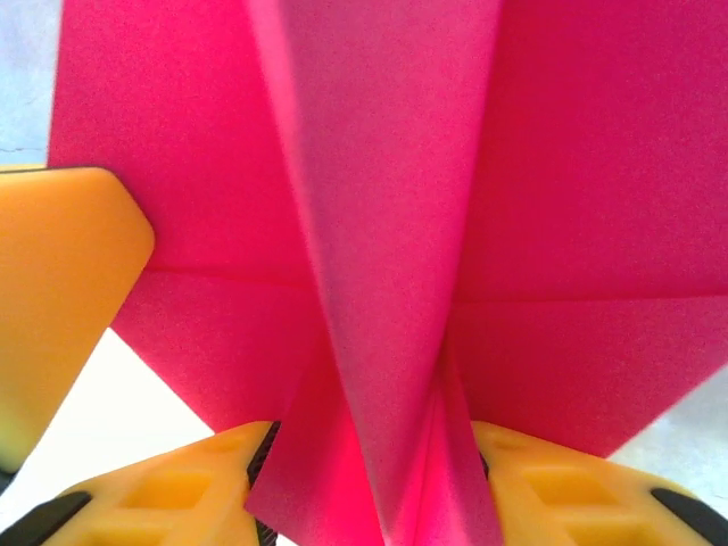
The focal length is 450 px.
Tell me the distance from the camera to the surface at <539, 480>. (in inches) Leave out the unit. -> 2.7
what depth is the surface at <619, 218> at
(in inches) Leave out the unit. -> 2.5
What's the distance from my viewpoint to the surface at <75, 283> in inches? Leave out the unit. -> 2.4
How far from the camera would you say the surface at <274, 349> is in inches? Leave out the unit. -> 3.2
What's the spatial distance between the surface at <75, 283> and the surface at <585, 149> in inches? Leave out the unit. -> 2.9
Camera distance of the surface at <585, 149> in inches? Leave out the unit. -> 2.4
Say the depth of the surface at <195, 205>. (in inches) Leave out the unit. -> 2.9
